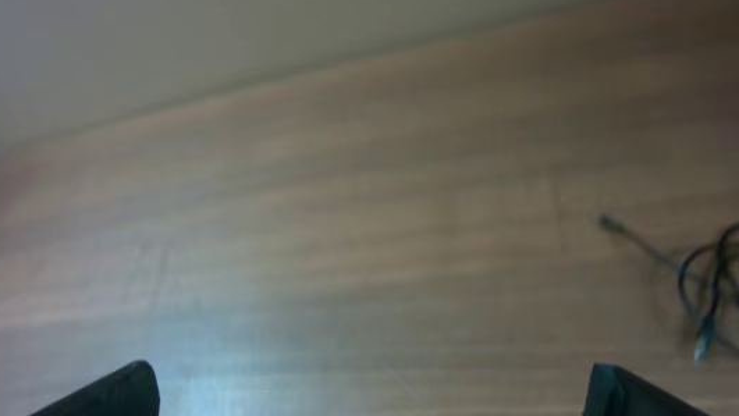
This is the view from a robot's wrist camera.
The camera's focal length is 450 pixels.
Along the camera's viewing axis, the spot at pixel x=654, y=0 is 0.568 metres out.
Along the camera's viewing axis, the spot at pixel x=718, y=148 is 0.411 metres out.
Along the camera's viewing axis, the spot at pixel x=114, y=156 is 0.719 metres out.
